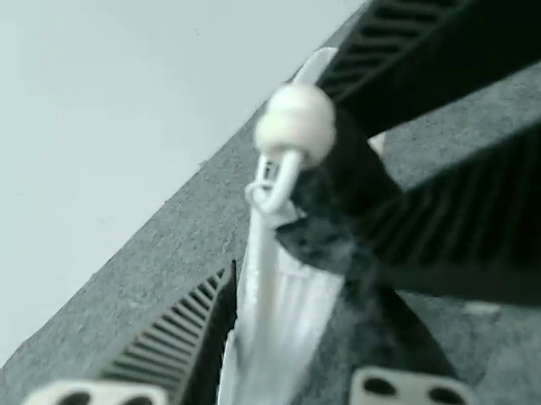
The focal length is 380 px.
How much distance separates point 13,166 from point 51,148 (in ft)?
0.13

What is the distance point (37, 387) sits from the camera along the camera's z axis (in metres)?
0.40

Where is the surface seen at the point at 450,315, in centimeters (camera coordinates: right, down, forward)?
(11.3, 7.0, 24.0)

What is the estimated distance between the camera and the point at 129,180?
0.48 metres

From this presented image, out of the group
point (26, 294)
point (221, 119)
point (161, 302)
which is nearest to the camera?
point (161, 302)

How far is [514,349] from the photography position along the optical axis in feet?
0.69

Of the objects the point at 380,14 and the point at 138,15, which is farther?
the point at 138,15

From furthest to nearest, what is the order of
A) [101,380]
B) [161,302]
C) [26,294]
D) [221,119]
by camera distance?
[221,119] > [26,294] > [161,302] > [101,380]

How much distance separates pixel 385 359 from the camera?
0.285ft

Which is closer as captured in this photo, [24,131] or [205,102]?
[24,131]

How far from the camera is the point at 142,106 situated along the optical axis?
0.46 meters

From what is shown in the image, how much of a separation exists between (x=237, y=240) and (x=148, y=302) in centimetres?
11.5

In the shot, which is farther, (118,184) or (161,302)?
(118,184)

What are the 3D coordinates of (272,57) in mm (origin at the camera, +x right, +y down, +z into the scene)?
(4, -209, 547)

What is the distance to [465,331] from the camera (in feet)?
0.76

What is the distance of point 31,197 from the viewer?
419 mm

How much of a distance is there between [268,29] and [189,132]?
18.1 centimetres

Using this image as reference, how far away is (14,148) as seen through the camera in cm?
39.6

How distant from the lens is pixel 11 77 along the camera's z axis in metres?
0.38

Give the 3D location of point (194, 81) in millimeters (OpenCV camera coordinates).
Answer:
(-96, -157, 491)

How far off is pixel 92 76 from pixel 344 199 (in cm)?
42.6

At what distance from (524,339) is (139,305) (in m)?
0.34

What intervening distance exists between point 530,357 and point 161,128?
16.95 inches
